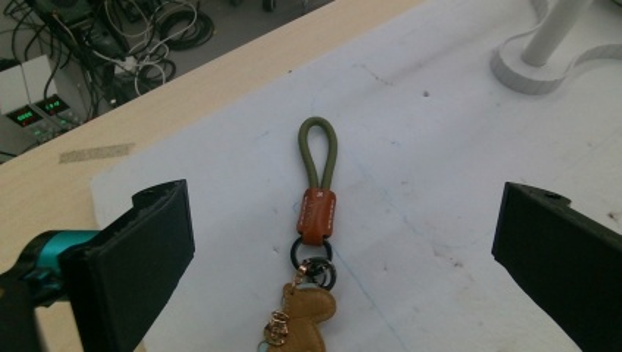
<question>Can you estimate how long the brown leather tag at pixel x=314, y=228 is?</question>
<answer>37 millimeters</answer>
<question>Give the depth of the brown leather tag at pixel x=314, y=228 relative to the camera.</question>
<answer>211 millimeters</answer>
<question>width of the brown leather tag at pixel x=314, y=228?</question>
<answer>22 millimeters</answer>
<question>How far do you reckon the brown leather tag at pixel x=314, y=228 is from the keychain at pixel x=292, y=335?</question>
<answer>65 millimeters</answer>
